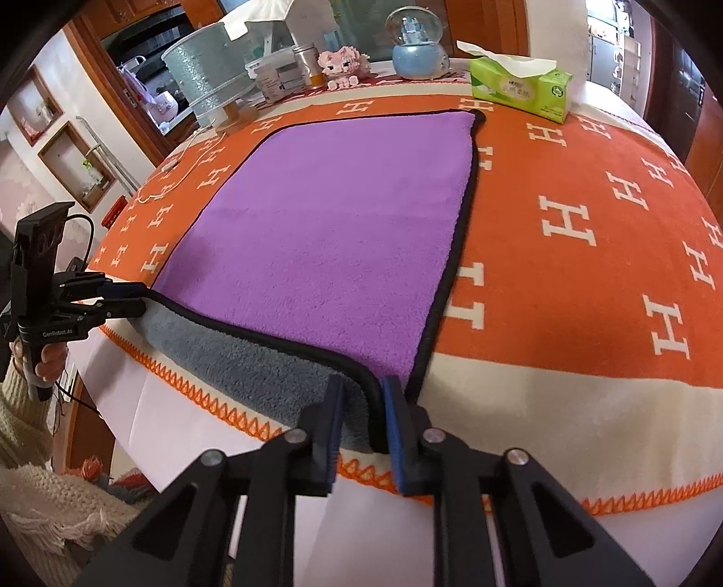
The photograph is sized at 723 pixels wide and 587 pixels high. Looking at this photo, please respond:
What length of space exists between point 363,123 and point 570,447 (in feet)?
1.185

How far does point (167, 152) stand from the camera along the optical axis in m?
1.014

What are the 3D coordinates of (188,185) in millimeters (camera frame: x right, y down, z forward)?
(-289, -208, 358)

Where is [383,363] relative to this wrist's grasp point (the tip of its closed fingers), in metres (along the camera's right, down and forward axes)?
(0.010, -0.008, 0.016)

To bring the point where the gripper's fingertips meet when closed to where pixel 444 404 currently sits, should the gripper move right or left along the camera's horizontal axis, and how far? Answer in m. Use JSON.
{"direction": "right", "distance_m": 0.041}

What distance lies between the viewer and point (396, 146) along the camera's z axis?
23.5cm

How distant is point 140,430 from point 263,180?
0.938 feet

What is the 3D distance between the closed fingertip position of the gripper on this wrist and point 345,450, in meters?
0.039

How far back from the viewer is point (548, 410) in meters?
0.113

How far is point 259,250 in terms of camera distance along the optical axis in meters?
0.213

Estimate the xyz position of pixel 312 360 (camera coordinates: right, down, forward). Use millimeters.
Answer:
(-26, 26, 139)

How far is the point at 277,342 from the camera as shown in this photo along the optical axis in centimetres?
15.1

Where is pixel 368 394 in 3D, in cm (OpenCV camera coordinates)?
(0.2, 3.6, 11.6)

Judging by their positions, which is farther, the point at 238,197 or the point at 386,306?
the point at 238,197

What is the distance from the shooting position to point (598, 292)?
13.1 centimetres

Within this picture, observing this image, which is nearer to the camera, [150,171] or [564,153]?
[564,153]

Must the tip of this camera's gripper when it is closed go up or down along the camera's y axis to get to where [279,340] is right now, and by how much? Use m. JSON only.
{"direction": "up", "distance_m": 0.019}

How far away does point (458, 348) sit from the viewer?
14.3cm

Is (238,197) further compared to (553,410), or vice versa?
(238,197)

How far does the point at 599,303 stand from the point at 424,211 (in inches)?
5.48

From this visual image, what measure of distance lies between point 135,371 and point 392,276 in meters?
0.260

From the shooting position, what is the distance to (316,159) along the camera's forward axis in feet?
0.852

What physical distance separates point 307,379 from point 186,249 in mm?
224

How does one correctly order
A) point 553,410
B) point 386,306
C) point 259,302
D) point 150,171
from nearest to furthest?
point 553,410
point 386,306
point 259,302
point 150,171

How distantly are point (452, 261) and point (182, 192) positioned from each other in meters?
0.427

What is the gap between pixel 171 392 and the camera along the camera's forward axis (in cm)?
17.9

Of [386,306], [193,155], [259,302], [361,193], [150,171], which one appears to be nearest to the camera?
[386,306]
